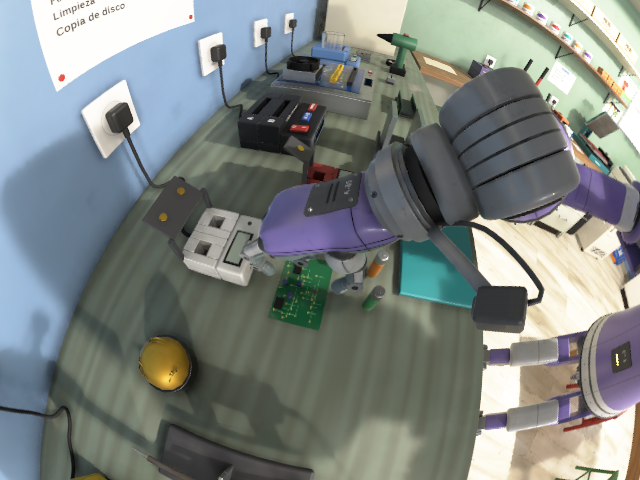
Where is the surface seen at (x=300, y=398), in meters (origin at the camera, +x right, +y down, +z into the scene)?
(-0.020, 0.166, 0.220)

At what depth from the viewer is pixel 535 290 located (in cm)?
126.1

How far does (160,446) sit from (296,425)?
162 millimetres

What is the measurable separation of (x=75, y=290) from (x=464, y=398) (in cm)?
54.9

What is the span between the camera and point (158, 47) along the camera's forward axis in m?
0.249

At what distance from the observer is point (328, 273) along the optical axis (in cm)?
30.2

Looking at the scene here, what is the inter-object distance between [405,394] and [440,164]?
244 millimetres

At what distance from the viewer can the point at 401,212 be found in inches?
4.95

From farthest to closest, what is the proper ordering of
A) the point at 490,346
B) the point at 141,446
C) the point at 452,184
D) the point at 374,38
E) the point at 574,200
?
1. the point at 490,346
2. the point at 374,38
3. the point at 574,200
4. the point at 141,446
5. the point at 452,184

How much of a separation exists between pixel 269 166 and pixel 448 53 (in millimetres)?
1757

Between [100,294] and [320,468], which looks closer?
[320,468]

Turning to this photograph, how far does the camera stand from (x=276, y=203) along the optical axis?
0.634 ft

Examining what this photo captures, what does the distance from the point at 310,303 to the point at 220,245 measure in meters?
0.125

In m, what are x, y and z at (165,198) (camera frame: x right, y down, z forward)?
(-0.176, -0.047, 0.239)

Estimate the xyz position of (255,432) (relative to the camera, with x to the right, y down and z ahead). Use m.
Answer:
(-0.067, 0.199, 0.193)

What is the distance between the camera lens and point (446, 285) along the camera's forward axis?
0.301 meters

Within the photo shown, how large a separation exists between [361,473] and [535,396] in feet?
5.227

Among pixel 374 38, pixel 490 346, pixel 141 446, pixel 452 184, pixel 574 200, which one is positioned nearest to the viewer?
pixel 452 184

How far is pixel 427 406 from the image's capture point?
0.721 feet

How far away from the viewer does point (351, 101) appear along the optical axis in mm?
493

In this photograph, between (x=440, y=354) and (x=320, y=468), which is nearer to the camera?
(x=320, y=468)

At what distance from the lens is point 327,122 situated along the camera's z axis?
19.71 inches

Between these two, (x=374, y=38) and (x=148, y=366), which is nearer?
(x=148, y=366)
